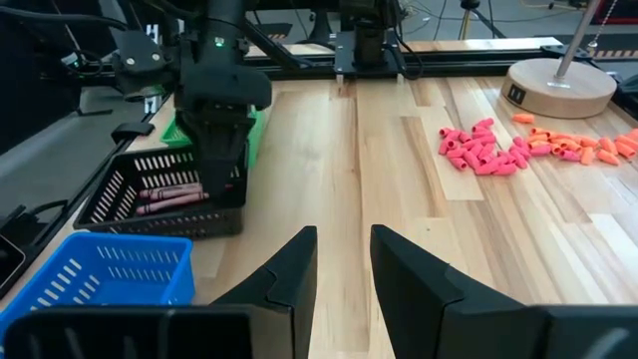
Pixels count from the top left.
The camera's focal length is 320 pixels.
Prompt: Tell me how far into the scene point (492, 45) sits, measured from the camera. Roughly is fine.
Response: around 64 cm

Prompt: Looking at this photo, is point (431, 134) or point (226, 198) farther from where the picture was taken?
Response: point (431, 134)

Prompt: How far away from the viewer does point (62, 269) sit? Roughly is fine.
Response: around 26 cm

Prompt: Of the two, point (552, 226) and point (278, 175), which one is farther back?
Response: point (278, 175)

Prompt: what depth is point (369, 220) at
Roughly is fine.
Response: around 34 cm

